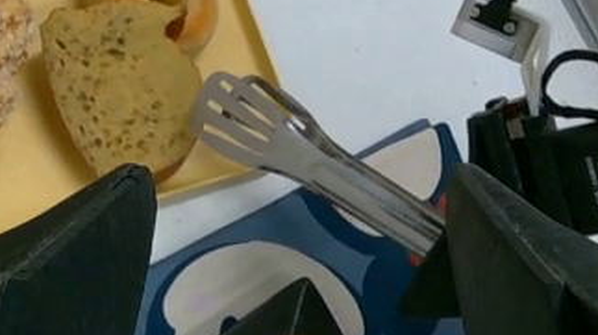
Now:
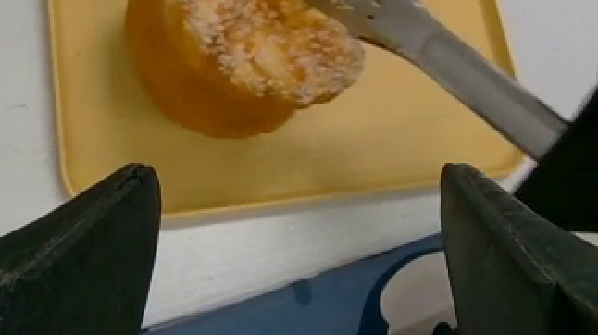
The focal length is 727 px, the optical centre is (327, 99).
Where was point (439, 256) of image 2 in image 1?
[217, 253]
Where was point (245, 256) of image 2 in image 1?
hidden
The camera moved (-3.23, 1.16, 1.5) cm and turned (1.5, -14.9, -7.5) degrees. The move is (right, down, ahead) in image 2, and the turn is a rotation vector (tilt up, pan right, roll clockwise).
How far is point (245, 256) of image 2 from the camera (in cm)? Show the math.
Match in image 1: hidden, so can't triangulate
Depth by eye ≈ 41.7 cm
